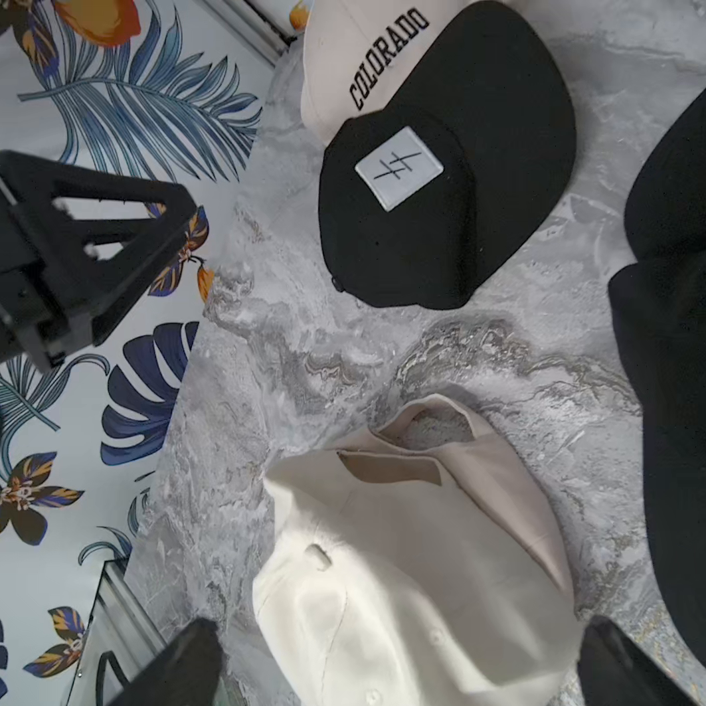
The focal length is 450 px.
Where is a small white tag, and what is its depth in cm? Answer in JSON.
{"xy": [402, 164], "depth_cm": 32.7}
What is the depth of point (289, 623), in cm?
25.7
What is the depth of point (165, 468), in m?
0.57
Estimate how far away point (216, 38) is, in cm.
58.5
